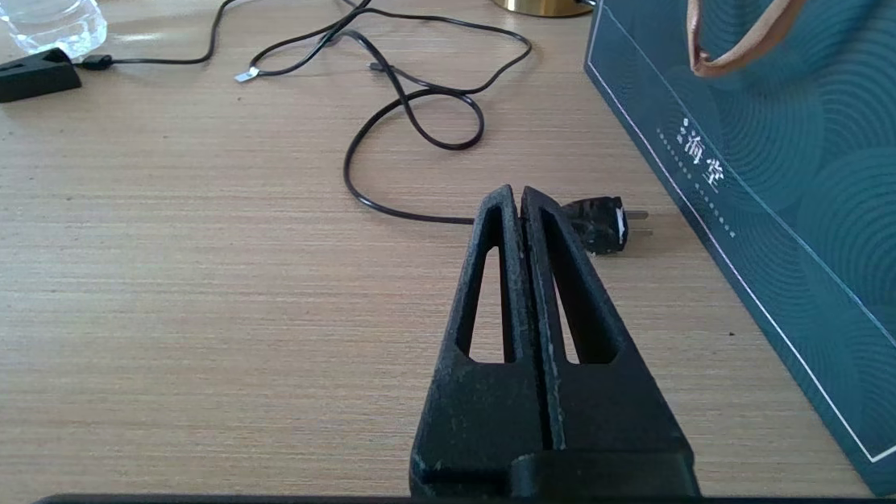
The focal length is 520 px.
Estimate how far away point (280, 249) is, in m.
0.295
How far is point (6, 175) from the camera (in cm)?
33.7
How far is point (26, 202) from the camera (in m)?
0.320
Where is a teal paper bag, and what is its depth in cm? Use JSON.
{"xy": [810, 171], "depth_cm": 20.9}
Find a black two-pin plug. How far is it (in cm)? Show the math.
Pixel: (601, 223)
Endpoints: (602, 196), (611, 253)
Size in the image = sqrt((611 - 602)^2 + (253 - 196)^2) = 58 px
Physical size ≈ 3.1 cm
Depth = focal length * physical size / size in the image = 520 * 3.1 / 58 = 27.8 cm
